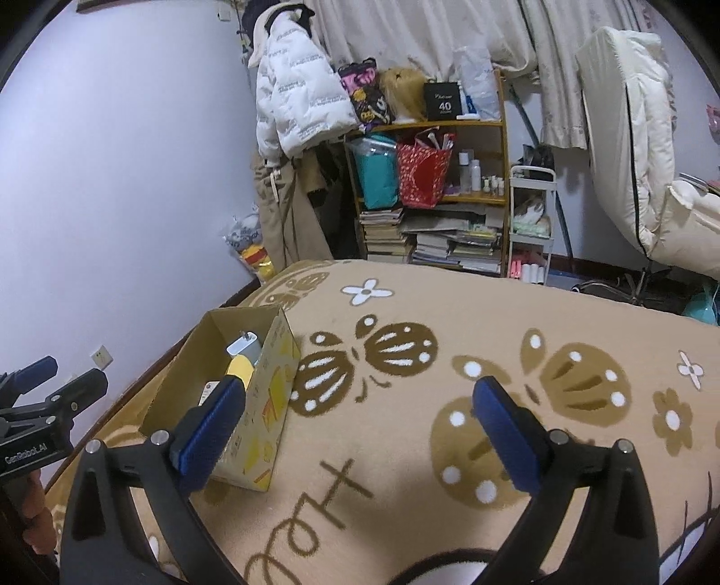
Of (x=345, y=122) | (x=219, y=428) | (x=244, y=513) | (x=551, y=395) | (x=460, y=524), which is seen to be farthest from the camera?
(x=345, y=122)

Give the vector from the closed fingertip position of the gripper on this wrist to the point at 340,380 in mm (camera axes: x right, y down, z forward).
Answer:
(-28, 85, 272)

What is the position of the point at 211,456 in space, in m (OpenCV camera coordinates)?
(-0.048, 0.052, 0.071)

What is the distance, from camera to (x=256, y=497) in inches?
10.20

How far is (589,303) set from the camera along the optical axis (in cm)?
42.1

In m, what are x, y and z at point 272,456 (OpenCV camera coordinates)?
(-0.109, 0.199, 0.300)

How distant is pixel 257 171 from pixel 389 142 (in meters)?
0.620

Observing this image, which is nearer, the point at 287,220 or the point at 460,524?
the point at 460,524

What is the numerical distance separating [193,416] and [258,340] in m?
0.380

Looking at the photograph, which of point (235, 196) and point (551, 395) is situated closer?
point (551, 395)

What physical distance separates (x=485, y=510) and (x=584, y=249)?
144.2 centimetres

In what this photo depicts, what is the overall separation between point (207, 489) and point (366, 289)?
478 mm

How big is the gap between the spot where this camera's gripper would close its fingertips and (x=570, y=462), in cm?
9.9

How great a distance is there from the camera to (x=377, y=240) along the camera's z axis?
1.294 metres

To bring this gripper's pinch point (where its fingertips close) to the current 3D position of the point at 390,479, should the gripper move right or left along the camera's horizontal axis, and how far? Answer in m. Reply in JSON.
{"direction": "right", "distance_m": 0.035}

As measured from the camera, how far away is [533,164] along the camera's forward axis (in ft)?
2.655

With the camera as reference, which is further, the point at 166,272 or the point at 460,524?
the point at 166,272

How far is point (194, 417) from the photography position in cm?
7.4

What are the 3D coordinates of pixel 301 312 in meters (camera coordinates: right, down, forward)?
(-0.116, 0.028, 0.556)

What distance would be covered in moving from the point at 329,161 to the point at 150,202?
88.1 centimetres

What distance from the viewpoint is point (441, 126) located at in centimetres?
89.0

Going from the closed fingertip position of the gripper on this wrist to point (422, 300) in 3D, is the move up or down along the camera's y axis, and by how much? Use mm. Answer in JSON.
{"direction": "up", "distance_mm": 34}

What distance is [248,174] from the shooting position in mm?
1322

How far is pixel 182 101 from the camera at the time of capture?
86.8 centimetres

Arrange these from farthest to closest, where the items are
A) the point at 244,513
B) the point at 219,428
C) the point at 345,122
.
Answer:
the point at 345,122 > the point at 244,513 > the point at 219,428

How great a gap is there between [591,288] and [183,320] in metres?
2.026

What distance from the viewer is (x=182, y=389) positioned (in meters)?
0.327
